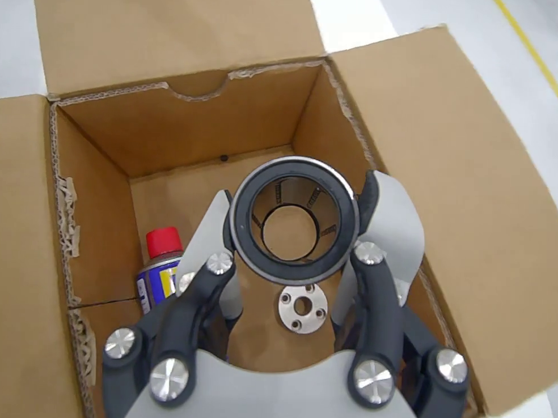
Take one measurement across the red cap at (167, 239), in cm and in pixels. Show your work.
Physical size ≈ 3.2 cm
Edge pixels: (147, 245), (179, 237)
Apparent size = √((179 − 147)² + (245 − 237)²) = 33 px
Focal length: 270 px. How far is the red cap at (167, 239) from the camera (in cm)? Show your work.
Distance = focal length × physical size / apparent size = 270 × 3.2 / 33 = 26.2 cm
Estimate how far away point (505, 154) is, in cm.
21.3
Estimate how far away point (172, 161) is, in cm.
32.3
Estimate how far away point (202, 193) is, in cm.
33.8
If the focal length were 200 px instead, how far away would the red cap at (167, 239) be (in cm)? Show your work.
Distance = focal length × physical size / apparent size = 200 × 3.2 / 33 = 19.4 cm
